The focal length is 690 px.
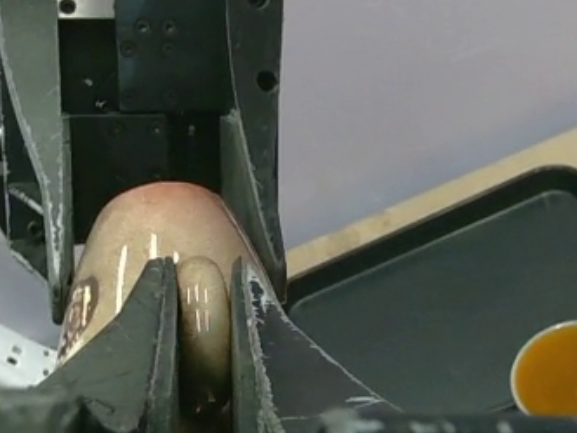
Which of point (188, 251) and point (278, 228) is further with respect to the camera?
point (278, 228)

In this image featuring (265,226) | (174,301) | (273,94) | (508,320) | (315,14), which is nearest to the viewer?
(174,301)

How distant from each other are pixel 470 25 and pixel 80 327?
0.65m

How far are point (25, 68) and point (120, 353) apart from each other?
154 millimetres

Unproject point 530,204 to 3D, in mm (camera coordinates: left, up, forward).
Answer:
(-241, 13, 713)

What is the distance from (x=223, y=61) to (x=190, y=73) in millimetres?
13

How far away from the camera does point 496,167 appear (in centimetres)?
78.3

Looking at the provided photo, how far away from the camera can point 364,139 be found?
30.68 inches

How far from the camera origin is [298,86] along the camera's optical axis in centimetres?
72.9

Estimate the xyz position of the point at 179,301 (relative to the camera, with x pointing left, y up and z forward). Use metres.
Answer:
(0.019, -0.015, 0.118)

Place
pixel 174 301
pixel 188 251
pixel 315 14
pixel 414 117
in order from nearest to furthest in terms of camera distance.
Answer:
1. pixel 174 301
2. pixel 188 251
3. pixel 315 14
4. pixel 414 117

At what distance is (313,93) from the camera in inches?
29.04

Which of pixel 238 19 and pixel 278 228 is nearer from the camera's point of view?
pixel 278 228

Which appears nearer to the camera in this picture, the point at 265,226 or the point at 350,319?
the point at 265,226

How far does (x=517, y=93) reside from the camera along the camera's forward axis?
0.77 metres

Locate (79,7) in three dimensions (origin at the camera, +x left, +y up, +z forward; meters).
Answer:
(0.077, 0.077, 0.243)

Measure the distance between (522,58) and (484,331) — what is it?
0.30 m

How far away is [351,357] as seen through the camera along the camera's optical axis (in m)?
0.67

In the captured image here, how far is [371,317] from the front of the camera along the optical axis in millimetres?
698

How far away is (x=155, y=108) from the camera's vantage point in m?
0.25

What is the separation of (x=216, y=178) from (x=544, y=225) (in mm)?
507

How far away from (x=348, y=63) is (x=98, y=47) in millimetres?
501

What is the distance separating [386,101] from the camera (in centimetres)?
75.6
